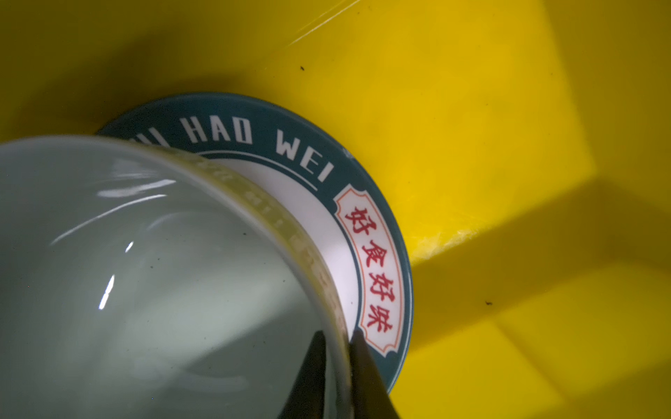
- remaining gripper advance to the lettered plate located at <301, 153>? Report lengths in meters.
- 0.055 m
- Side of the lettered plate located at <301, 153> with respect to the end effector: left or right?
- left
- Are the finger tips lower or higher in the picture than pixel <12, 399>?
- higher
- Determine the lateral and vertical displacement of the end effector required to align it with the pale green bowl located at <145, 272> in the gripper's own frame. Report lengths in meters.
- left by 0.099 m, then up by 0.005 m
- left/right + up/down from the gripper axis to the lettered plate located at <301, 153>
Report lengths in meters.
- left by 0.015 m, then up by 0.059 m
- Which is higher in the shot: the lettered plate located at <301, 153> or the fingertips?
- the lettered plate located at <301, 153>
